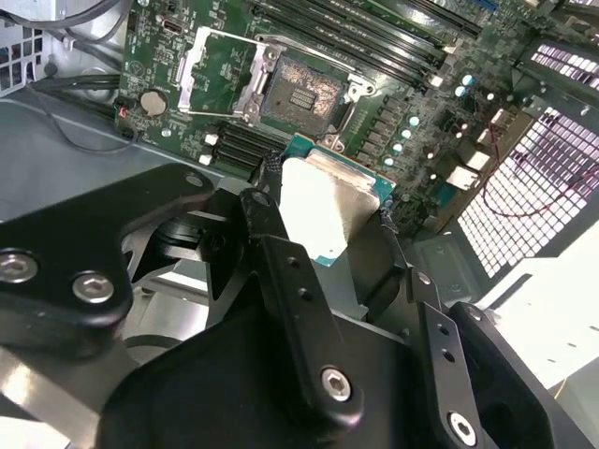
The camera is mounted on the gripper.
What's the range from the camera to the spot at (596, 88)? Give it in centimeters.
~21.1 centimeters
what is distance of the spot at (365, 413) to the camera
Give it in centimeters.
~6.6 centimeters
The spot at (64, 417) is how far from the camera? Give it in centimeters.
~5.5 centimeters
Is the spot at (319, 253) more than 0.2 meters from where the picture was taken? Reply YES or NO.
NO
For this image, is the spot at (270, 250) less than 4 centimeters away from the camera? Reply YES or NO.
NO
